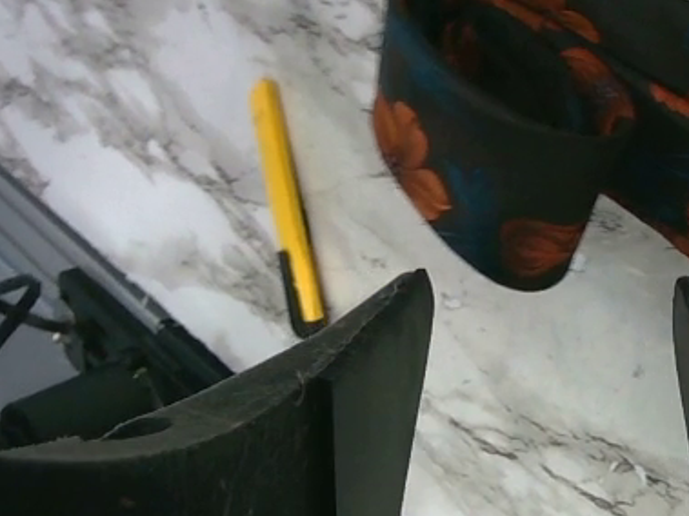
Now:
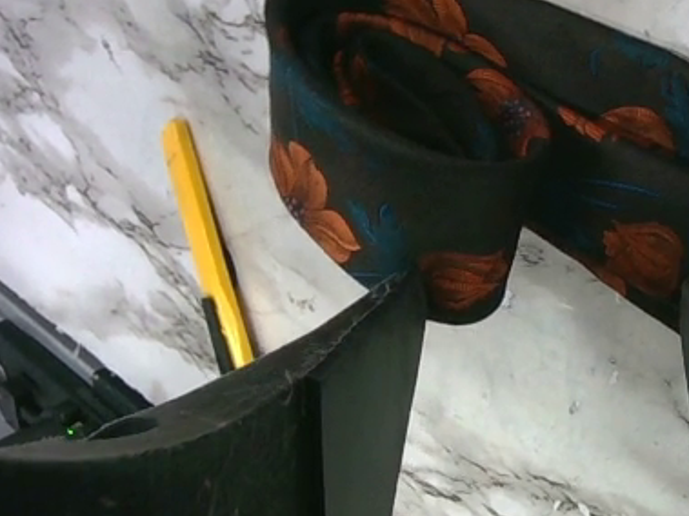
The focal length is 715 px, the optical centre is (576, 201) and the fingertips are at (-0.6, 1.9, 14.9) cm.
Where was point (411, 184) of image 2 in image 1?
[503, 151]
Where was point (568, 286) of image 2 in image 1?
[644, 253]
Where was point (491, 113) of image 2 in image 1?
[581, 90]
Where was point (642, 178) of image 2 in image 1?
out of view
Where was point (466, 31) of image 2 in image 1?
[563, 8]
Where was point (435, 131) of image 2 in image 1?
[529, 103]
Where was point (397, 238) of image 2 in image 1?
[486, 202]
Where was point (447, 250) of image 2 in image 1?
[530, 218]
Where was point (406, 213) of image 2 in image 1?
[496, 178]
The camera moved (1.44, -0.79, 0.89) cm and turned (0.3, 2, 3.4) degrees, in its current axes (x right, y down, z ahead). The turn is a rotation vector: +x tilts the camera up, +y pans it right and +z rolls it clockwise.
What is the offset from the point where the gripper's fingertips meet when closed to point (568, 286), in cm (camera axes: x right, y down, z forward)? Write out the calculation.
Same point in image 1: (644, 253)
Lens distortion: small
With the camera's turn undone = (644, 253) rotated by (-0.3, -2, -3.4) degrees = (622, 253)
Disparity in x = 622 − 568 = 54 px
Pixels from centre = 622 − 576 = 46 px
Depth = (focal length × move right − pixels from centre × move ahead) ÷ disparity = (715 × 1.44 − 46 × 0.89) ÷ 54 = (1029.6 − 40.94) ÷ 54 = 988.66 ÷ 54 = 18.3 cm
Right of the camera = (x − centre x) × depth ÷ focal length = (568 − 576) × 18.3 ÷ 715 = -0.2 cm
Down from the camera = (y − centre y) × depth ÷ focal length = (286 − 201) × 18.3 ÷ 715 = 2.2 cm
Offset = (right, down, depth) − fingertips = (-0.2, 2.2, 18.3) − (-0.6, 1.9, 14.9) = (0.4, 0.3, 3.4) cm
If I closed now, would that point be between the fingertips? no
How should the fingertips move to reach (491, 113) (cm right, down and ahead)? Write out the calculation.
Same point in image 1: (581, 90)
Lens distortion: small
With the camera's turn undone = (581, 90) rotated by (-0.3, -2, -3.4) degrees = (550, 94)
Disparity in x = 550 − 491 = 59 px
Pixels from centre = 550 − 576 = -26 px
Depth = (focal length × move right − pixels from centre × move ahead) ÷ disparity = (715 × 1.44 − (-26) × 0.89) ÷ 59 = (1029.6 − (-23.14)) ÷ 59 = 1052.74 ÷ 59 = 17.8 cm
Right of the camera = (x − centre x) × depth ÷ focal length = (491 − 576) × 17.8 ÷ 715 = -2.1 cm
Down from the camera = (y − centre y) × depth ÷ focal length = (113 − 201) × 17.8 ÷ 715 = -2.2 cm
Offset = (right, down, depth) − fingertips = (-2.1, -2.2, 17.8) − (-0.6, 1.9, 14.9) = (-1.5, -4.1, 2.9) cm
If I closed now, would that point be between the fingertips? no
